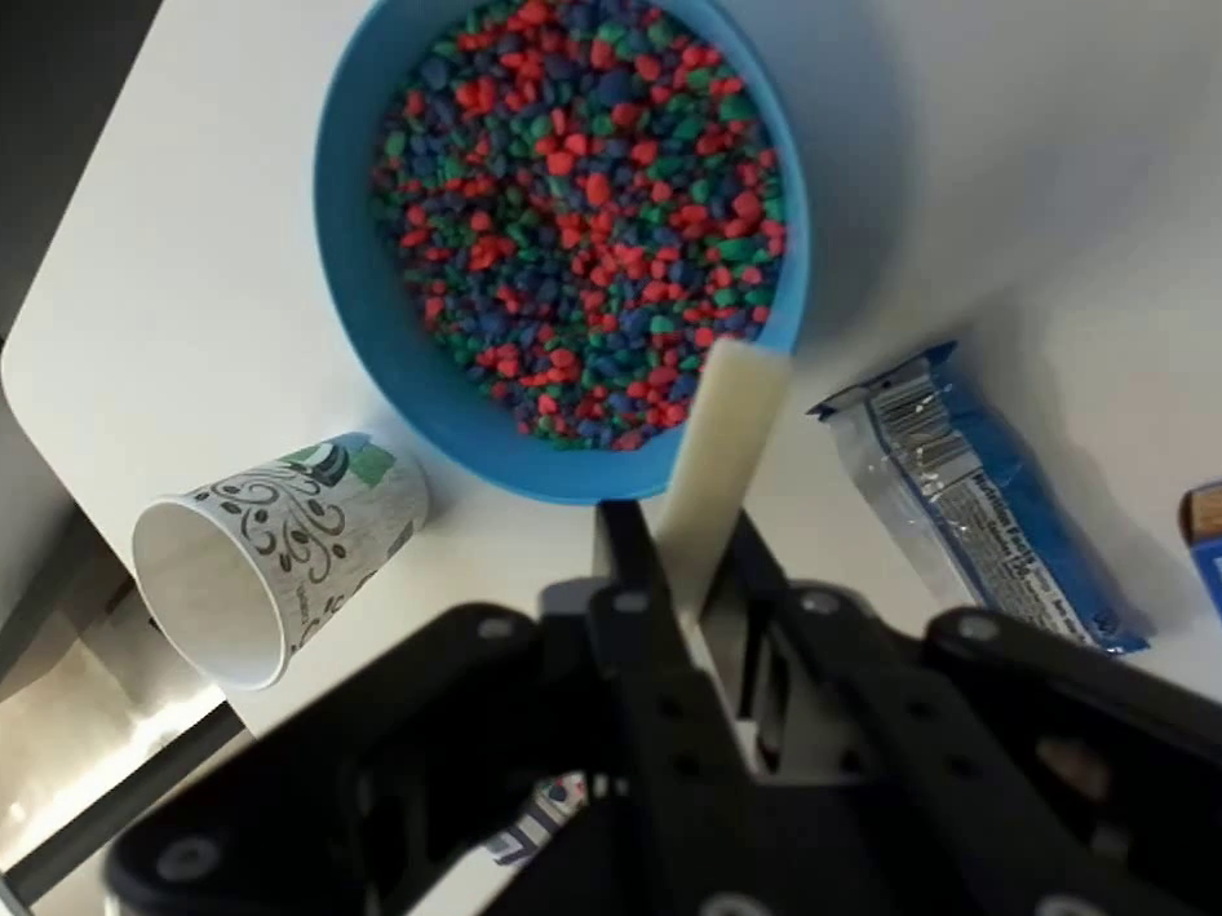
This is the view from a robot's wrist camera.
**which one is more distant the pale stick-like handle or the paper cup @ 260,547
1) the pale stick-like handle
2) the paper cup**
2)

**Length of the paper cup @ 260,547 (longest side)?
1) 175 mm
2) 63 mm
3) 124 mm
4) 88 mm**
3)

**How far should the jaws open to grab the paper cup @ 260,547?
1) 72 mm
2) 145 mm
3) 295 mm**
1)

